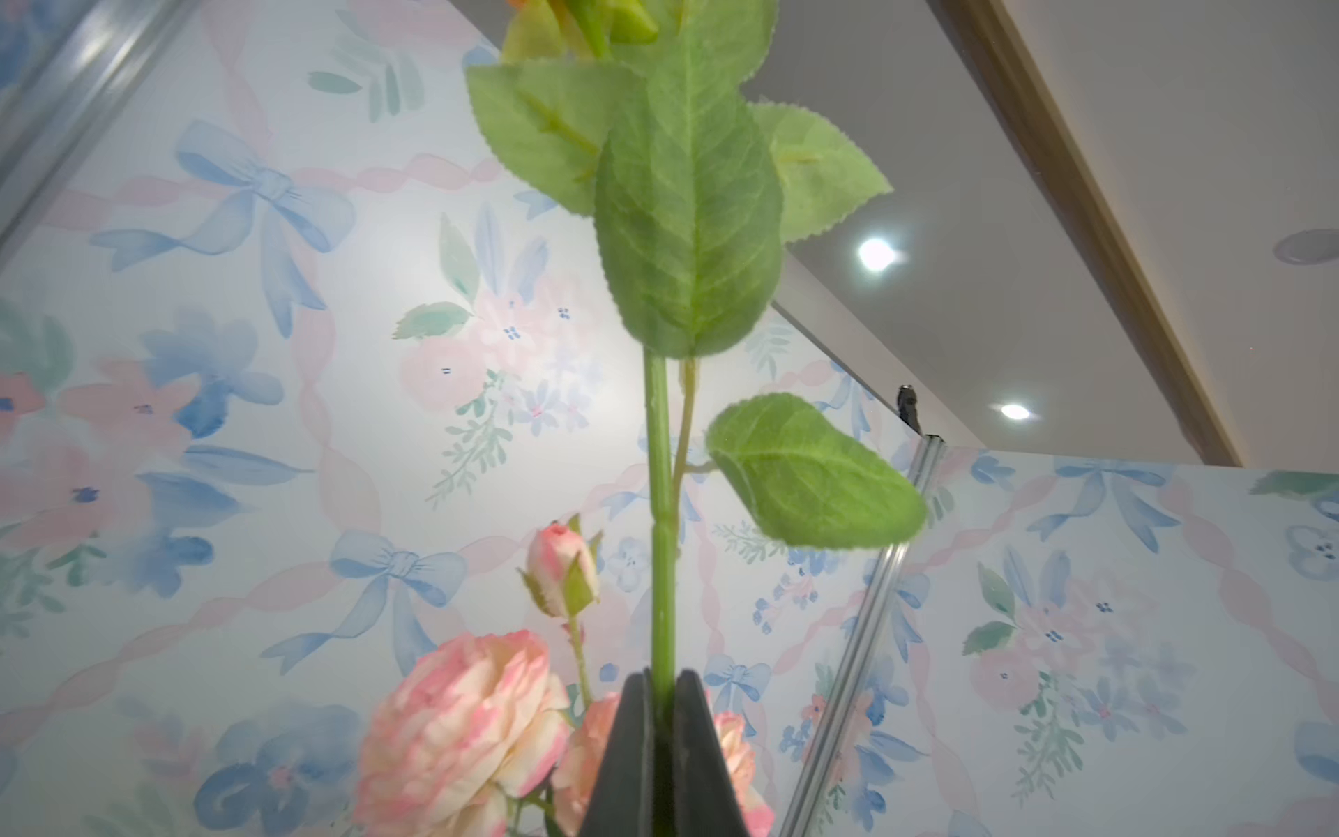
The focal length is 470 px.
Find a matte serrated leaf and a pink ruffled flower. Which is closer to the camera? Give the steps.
Matte serrated leaf: pixel (830, 510), depth ≈ 8.2 cm
Pink ruffled flower: pixel (467, 739), depth ≈ 14.3 cm
Comparison: 8.2 < 14.3
Answer: matte serrated leaf
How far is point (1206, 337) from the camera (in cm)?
176.2
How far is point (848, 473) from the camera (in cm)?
8.3
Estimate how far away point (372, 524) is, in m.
0.537
